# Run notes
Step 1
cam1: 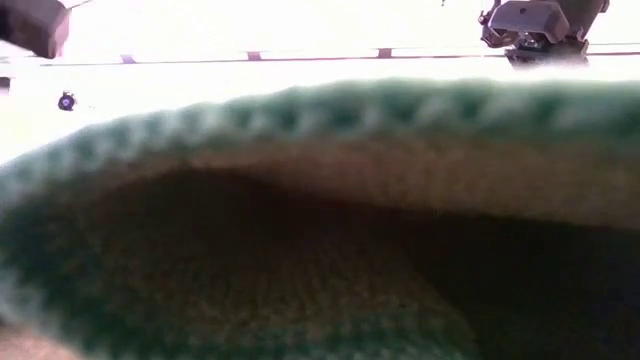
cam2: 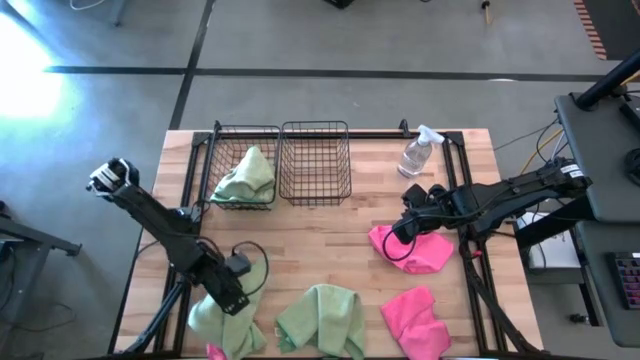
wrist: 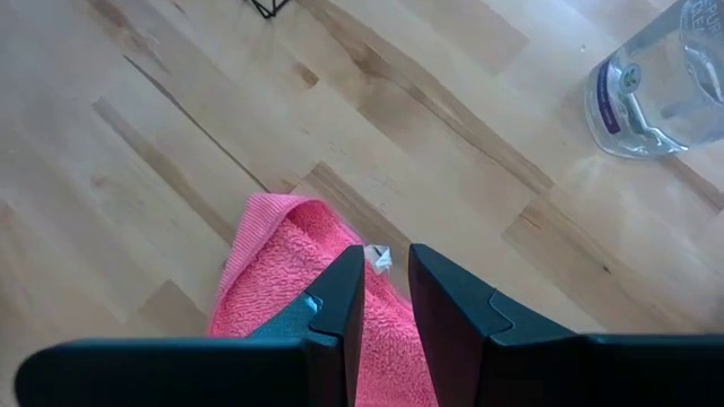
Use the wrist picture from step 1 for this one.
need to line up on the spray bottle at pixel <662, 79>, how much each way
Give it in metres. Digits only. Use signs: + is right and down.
(+0.161, -0.048)
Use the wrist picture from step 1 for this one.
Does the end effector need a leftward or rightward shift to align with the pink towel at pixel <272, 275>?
left
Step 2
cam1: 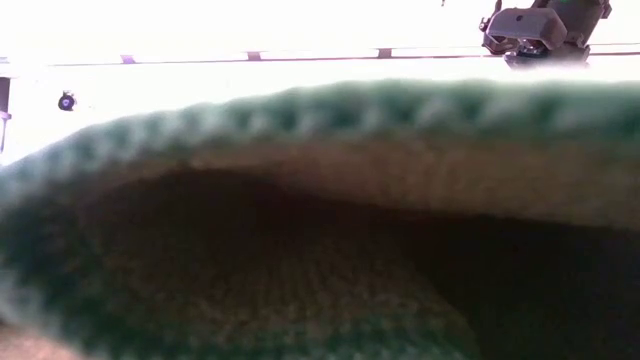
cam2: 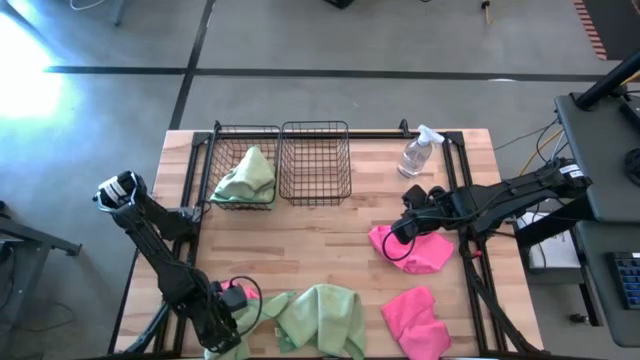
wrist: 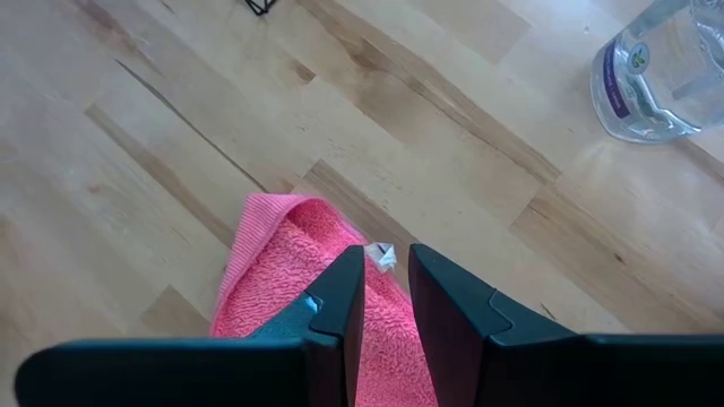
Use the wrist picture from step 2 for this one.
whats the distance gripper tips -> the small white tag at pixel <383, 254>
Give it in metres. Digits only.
0.121
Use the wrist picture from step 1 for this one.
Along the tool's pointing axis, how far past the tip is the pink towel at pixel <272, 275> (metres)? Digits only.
0.099
